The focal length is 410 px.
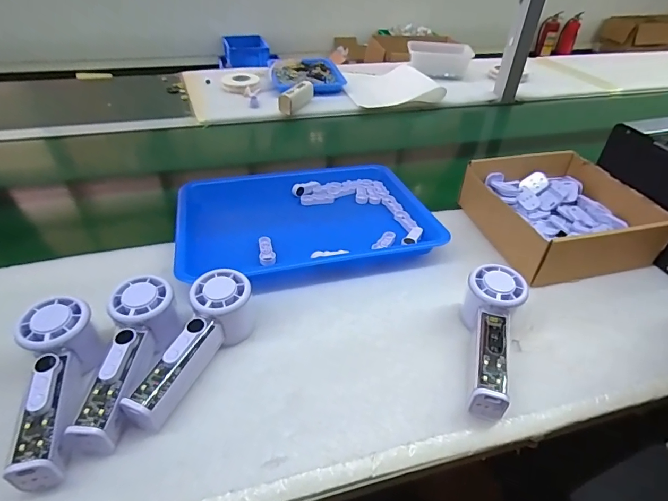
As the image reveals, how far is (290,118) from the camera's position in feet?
2.883

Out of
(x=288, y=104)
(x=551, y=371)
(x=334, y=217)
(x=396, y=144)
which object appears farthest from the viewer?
(x=396, y=144)

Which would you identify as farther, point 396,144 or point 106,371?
point 396,144

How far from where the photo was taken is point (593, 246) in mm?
480

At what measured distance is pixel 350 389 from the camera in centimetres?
38.6

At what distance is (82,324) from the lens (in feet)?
1.200

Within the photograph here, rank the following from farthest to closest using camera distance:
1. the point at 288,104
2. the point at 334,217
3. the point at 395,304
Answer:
the point at 288,104 > the point at 334,217 > the point at 395,304

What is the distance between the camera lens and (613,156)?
22.75 inches

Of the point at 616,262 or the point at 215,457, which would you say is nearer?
the point at 215,457

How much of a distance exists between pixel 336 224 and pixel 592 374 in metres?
0.361

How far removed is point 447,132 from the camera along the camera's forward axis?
1.081 m

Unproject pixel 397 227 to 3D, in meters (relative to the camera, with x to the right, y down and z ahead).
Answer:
(0.089, -0.032, 0.579)

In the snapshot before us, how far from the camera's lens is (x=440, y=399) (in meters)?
0.380

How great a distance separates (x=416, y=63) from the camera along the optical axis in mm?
1091

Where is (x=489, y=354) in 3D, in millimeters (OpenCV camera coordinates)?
(142, 95, 378)

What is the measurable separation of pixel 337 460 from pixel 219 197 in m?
0.409

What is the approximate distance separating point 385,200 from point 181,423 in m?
0.419

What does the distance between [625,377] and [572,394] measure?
0.210ft

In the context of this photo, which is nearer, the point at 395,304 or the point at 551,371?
the point at 551,371

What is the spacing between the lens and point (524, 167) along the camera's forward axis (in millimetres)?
639

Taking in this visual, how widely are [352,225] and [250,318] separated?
0.759 feet

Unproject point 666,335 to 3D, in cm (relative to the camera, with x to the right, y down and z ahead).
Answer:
(36.2, 9.2, 45.0)

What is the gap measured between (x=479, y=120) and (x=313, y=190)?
632mm
